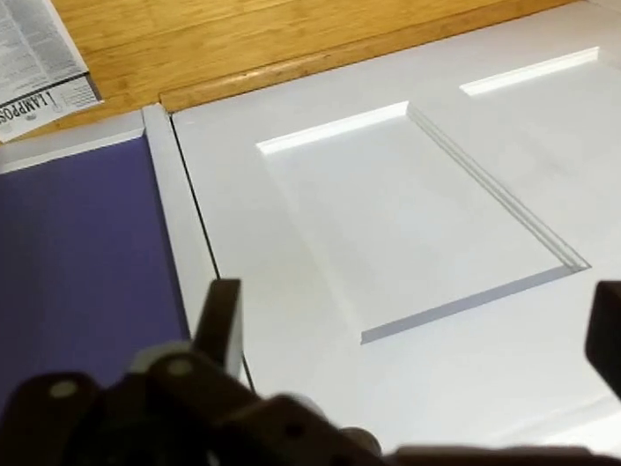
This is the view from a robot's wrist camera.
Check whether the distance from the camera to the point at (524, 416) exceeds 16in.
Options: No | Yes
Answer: Yes
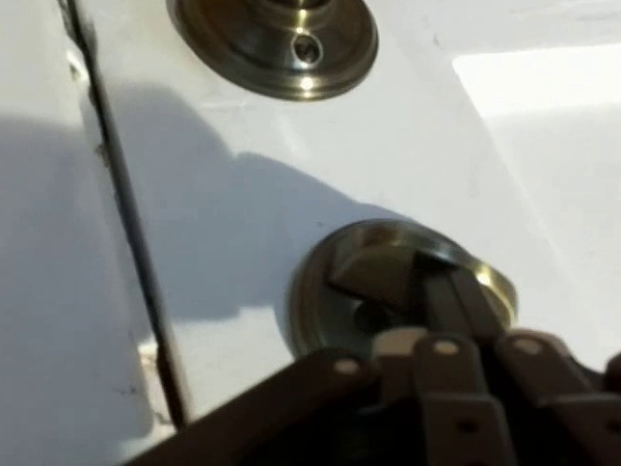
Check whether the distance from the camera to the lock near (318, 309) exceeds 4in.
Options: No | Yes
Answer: Yes
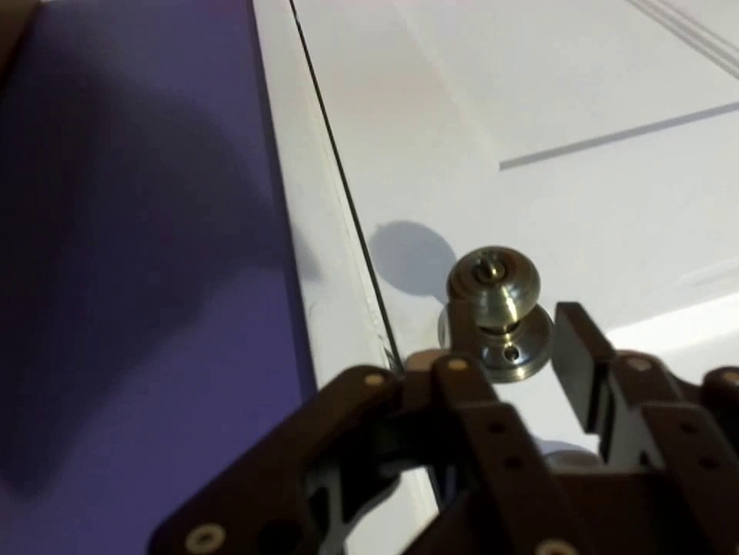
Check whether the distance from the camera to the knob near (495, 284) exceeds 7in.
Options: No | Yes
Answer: Yes
